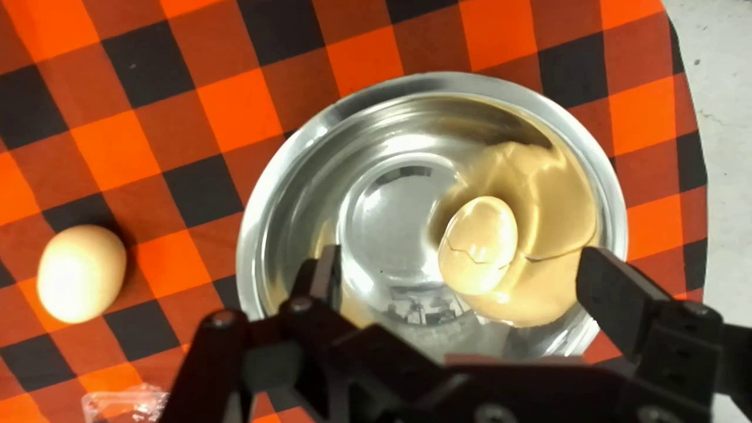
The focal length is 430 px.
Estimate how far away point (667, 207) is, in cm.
30.2
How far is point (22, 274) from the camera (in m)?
0.287
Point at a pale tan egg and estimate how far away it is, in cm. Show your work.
Pixel: (477, 243)
Endpoints: (454, 289), (503, 201)
Size in the image = √((503 - 454)² + (289 - 201)²) = 101 px
Real size ≈ 6.5 cm
Distance from the camera = focal length · real size / size in the image = 430 · 6.5 / 101 = 27.7 cm
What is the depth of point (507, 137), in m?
0.233
